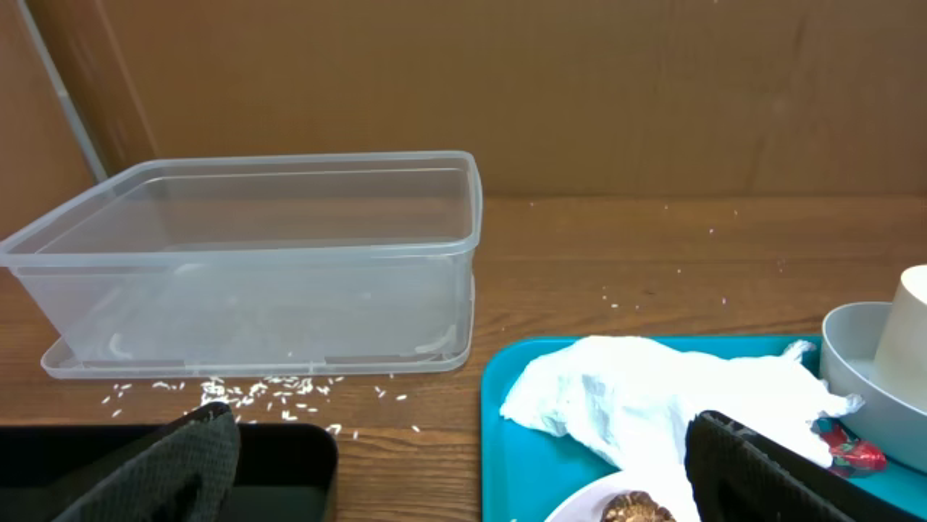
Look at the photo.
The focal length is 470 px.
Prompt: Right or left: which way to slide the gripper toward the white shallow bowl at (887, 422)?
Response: right

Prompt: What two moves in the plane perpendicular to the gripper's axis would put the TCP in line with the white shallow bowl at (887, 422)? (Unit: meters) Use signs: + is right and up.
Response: (+0.229, -0.117)

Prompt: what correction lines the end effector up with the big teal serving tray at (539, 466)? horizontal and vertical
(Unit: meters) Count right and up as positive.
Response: (+0.043, -0.150)

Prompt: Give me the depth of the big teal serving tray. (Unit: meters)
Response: 0.268

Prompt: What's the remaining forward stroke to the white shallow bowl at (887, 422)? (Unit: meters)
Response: 0.119

